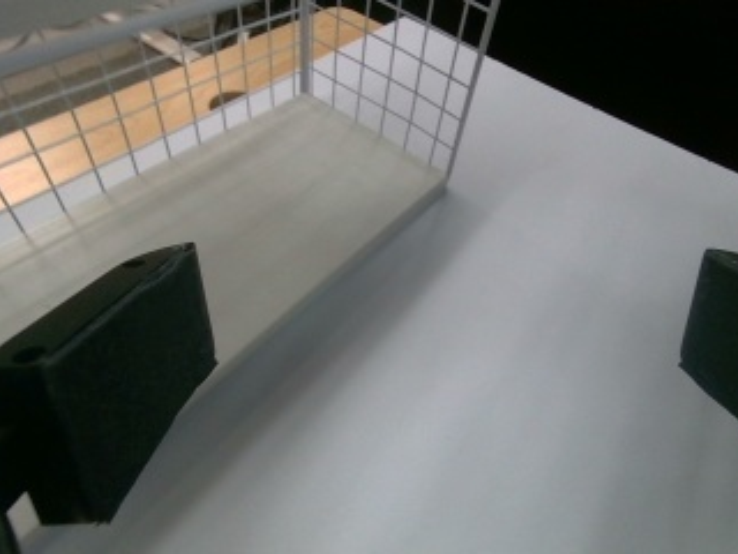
Which lies at the greater depth: point [637, 155] or point [704, 451]? Answer in JSON.
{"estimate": "point [637, 155]"}
How far does the camera sit from point [633, 358], in cm? Answer in JSON.
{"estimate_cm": 31.3}
Of point [356, 455] and point [114, 146], which lies nearer to the camera? Answer in JSON.
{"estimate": "point [356, 455]"}
What's the distance from my viewpoint to point [291, 308], in cm? Answer in JSON.
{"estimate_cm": 29.6}
is the camera less than 60cm away from point [487, 268]
Answer in JSON.
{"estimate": true}
How much distance lies between point [487, 268] and point [356, 455], point to point, in cm? Answer in JSON.
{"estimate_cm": 16.1}
